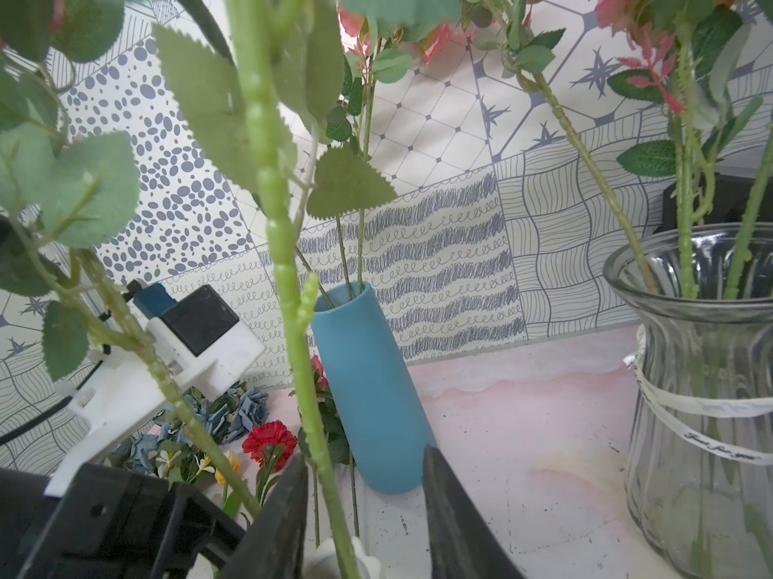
**Question:** Along the approach direction, how far is the stem near 573,137 past the fingertips, in cm? Answer in JSON.
**Answer:** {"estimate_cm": 18.8}

**Question:** The blue vase, left or right of the fingertips, and how much, in cm? Answer in JSON. Positive means right.
**Answer:** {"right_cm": 1.4}

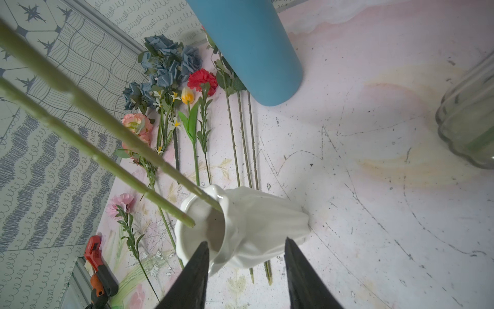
**Question:** Along the approach direction, how far is the white vase past the fingertips, in cm? Answer in JSON.
**Answer:** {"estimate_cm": 1.5}

**Question:** The yellow tulip near 187,93, left or right of the fingertips, and how much, in cm? Answer in JSON. Use signs: + is right.
**Answer:** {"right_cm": -15.3}

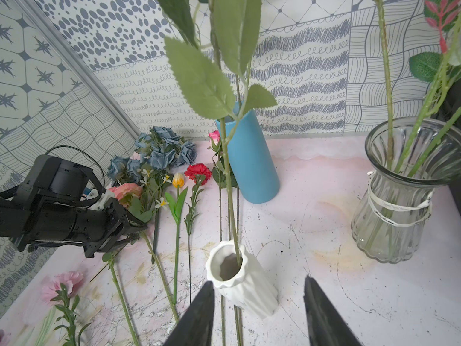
**Question:** Along the approach direction, how far is the white vase past the fingertips, in cm? Answer in JSON.
**Answer:** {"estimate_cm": 9.7}

**Question:** The white vase, left or right of the fingertips, and how much, in cm? Answer in JSON. Positive means right.
**Answer:** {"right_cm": -1.1}

